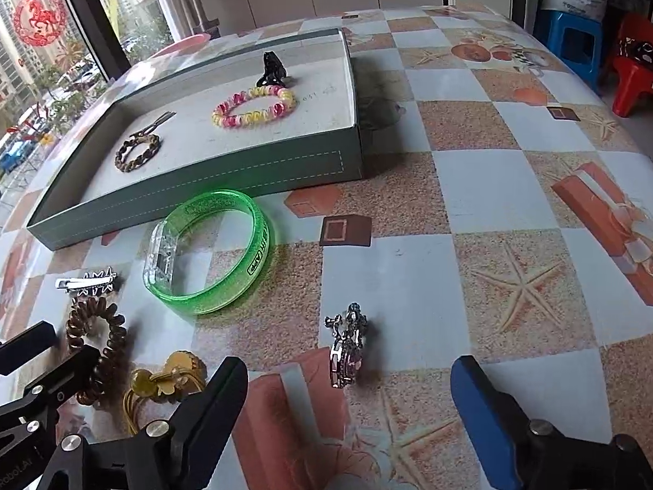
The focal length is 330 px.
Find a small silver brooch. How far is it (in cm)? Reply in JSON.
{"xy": [348, 350], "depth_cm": 11.8}
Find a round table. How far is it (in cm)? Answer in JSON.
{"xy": [516, 212], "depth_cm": 15.6}
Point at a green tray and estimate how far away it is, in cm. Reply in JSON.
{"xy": [207, 179], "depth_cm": 17.1}
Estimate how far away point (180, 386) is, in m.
0.127
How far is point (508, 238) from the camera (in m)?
0.149
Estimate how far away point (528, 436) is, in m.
0.067
